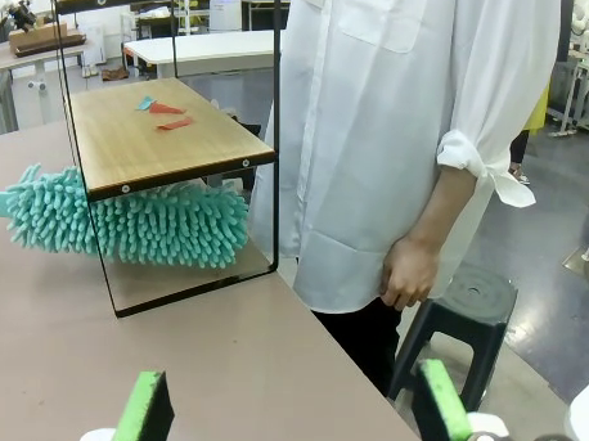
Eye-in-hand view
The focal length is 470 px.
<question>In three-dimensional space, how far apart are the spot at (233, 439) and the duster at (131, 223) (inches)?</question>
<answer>Straight line: 10.5 in.</answer>
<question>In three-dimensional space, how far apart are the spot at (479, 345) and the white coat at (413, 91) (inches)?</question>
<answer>Straight line: 34.9 in.</answer>
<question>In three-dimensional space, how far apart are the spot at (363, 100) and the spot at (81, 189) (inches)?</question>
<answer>Straight line: 14.8 in.</answer>
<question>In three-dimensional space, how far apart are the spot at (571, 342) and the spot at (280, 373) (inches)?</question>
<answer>Straight line: 64.5 in.</answer>
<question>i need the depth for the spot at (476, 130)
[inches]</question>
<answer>21.2 in from the camera.</answer>
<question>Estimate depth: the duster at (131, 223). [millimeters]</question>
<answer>About 505 mm from the camera.</answer>
